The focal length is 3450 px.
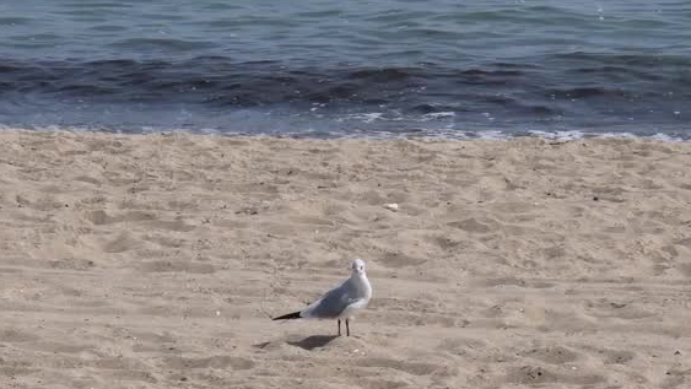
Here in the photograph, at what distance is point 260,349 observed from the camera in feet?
53.7

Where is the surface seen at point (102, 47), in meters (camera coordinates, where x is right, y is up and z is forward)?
(-2.34, 1.42, 33.23)

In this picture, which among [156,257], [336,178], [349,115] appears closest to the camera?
[156,257]

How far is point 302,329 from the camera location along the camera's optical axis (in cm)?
1700

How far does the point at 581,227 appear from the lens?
67.2 ft

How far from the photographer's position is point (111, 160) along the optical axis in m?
23.6

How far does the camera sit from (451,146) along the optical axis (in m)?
25.0

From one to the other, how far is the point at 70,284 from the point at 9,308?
2.79 ft

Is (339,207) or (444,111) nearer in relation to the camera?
(339,207)

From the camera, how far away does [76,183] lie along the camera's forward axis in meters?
22.1

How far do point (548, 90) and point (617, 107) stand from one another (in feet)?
3.19

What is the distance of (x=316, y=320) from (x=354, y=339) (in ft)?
0.80

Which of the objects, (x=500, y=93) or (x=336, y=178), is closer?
(x=336, y=178)

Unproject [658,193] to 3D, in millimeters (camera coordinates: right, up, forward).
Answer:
(2009, 8, 22220)

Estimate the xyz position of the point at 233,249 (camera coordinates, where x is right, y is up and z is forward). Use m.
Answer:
(-0.63, -0.31, 19.33)

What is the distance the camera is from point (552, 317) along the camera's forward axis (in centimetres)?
1748

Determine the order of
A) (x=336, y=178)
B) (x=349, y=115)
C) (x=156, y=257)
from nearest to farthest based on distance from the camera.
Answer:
(x=156, y=257) < (x=336, y=178) < (x=349, y=115)

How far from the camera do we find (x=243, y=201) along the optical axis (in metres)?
21.4

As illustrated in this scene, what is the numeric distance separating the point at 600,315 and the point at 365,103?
12.3 meters

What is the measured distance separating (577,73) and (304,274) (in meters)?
13.2

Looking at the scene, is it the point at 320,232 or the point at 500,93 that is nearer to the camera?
the point at 320,232

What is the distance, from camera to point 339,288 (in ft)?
53.8

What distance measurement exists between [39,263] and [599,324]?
11.1ft
